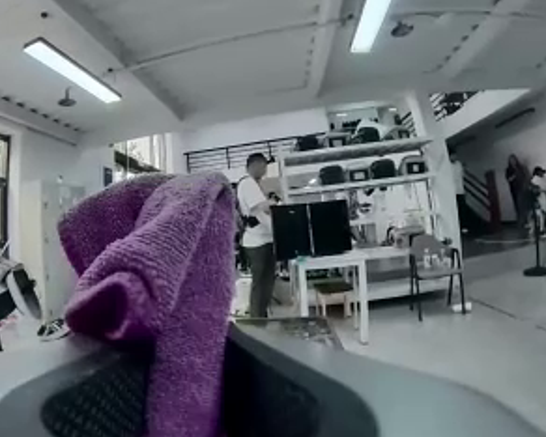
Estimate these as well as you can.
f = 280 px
Quick check: how far is the surface at (406,180) from the surface at (77,51)?
a: 3.95 meters
b: 6.33 meters
Answer: a
Quick check: how far is the surface at (382,172) from the surface at (395,4)?
a: 3.24 meters
b: 1.10 meters
c: 1.89 meters
Answer: c
Quick check: how far is the surface at (391,294) from the surface at (202,116)?
a: 3.46 meters
b: 5.85 meters
Answer: a
In this picture, how far from the camera is the surface at (202,116)?
a: 2.48 meters
b: 3.94 meters
Answer: b
Estimate the camera's range to the surface at (395,4).
a: 2.29 meters
b: 1.21 meters
Answer: a
How far away from the viewer does the surface at (391,294) sit?
a: 3.37 meters
b: 6.94 meters
Answer: a
Which one's further back, the surface at (178,60) or the surface at (382,172)?
a: the surface at (382,172)
b: the surface at (178,60)
Answer: a
